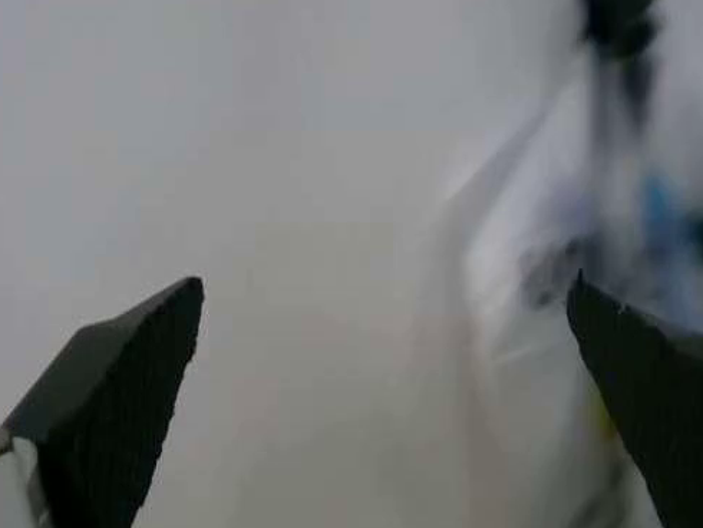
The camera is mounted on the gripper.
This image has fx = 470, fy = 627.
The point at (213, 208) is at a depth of 13 in.
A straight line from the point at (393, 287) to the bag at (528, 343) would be 4 in long.
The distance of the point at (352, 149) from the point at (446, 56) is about 4 in.
